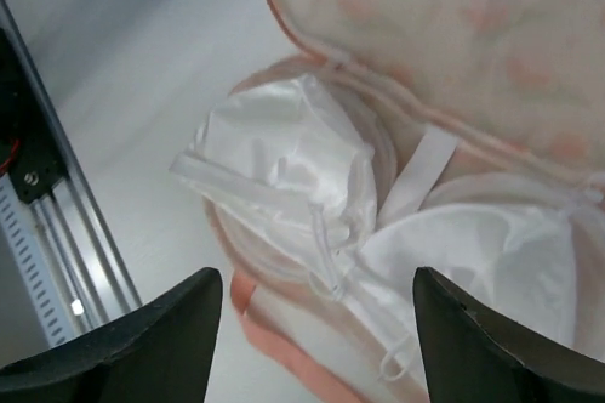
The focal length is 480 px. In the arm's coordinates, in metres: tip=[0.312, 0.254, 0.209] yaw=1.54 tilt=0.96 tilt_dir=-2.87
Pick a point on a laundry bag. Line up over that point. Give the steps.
Laundry bag: at (500, 80)
Going straight down, the gripper lands at: (425, 250)
Error right in the image ≈ 0.046 m
Error up in the image ≈ 0.110 m
Image right, in the arm's axes = (cos(yaw), sin(yaw)) = (cos(1.54), sin(1.54)) = (0.031, 1.000)
Image up, in the arm's axes = (-sin(yaw), cos(yaw)) = (-1.000, 0.031)
Move = error right × image right + error up × image up = 0.046 × (0.031, 1.000) + 0.110 × (-1.000, 0.031) = (-0.109, 0.049) m
Goal = tip + move = (0.312, 0.254) + (-0.109, 0.049) = (0.203, 0.303) m
Distance to move = √((-0.109)² + 0.049²) = 0.120 m
Already lined up (within 0.02 m)? 0.120 ≥ 0.02, so no
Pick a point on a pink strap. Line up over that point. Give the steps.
Pink strap: at (317, 378)
Going straight down, the gripper lands at: (425, 250)
Error right in the image ≈ -0.089 m
Error up in the image ≈ -0.102 m
Image right, in the arm's axes = (cos(yaw), sin(yaw)) = (cos(1.54), sin(1.54)) = (0.031, 1.000)
Image up, in the arm's axes = (-sin(yaw), cos(yaw)) = (-1.000, 0.031)
Move = error right × image right + error up × image up = -0.089 × (0.031, 1.000) + (-0.102) × (-1.000, 0.031) = (0.099, -0.092) m
Goal = tip + move = (0.312, 0.254) + (0.099, -0.092) = (0.411, 0.162) m
Distance to move = √(0.099² + (-0.092)²) = 0.135 m
Already lined up (within 0.02 m)? 0.135 ≥ 0.02, so no
